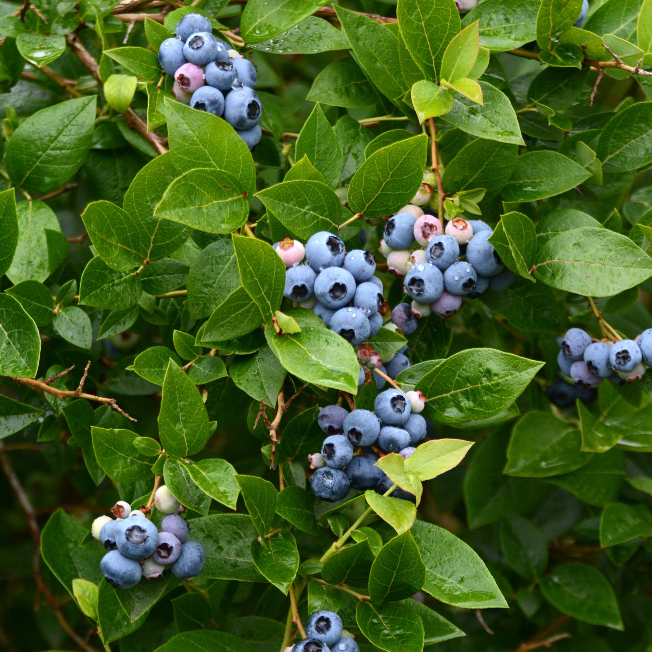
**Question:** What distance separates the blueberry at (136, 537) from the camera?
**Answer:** approx. 36 cm

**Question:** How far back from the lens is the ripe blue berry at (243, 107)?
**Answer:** approx. 41 cm

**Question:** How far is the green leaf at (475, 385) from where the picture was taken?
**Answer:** approx. 38 cm

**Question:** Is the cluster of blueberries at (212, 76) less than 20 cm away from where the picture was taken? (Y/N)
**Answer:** N

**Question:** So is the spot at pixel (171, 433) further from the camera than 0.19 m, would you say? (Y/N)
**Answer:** Y

